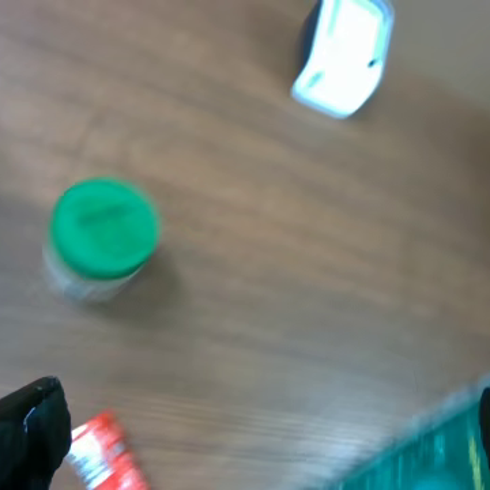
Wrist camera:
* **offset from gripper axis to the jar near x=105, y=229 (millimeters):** left 112, down 42
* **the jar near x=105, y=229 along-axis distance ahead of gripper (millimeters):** 185
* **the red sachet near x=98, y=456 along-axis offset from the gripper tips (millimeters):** 139
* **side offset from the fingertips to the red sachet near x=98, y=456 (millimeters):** left 128
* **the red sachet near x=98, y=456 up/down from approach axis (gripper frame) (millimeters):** down 194
